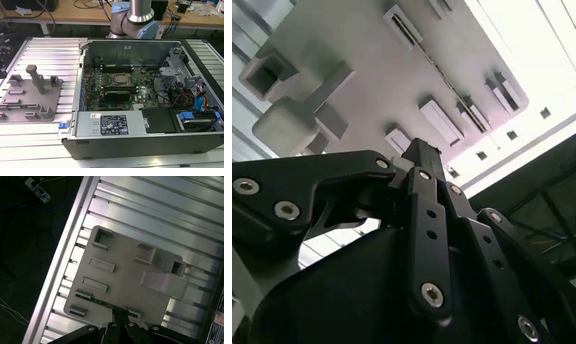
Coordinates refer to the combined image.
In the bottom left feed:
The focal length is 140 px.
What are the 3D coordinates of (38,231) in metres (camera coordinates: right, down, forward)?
(-0.606, -0.253, 1.136)

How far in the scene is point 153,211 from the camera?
324mm

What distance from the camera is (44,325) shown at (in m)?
0.31

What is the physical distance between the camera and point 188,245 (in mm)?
323

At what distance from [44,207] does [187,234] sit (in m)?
1.17

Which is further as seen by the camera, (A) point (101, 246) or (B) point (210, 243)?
(B) point (210, 243)

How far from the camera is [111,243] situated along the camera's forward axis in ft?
1.03

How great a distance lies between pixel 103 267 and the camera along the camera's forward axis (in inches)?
11.84

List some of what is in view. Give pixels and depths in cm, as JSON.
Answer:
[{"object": "gray holder plate", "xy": [129, 277], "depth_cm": 31.0}, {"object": "ribbed tabletop", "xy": [157, 207], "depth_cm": 32.5}]

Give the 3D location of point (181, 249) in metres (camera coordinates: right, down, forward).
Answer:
(0.165, -0.030, 0.322)

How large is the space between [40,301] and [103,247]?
19.1 centimetres

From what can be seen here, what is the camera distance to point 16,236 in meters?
1.13

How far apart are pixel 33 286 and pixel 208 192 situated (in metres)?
1.23

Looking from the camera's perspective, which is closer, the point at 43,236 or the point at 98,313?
the point at 98,313

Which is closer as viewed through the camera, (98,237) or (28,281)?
(98,237)

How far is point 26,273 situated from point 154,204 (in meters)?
1.15

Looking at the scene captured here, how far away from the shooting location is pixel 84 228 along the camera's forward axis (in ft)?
1.05

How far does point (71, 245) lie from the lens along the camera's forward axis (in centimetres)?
31.7
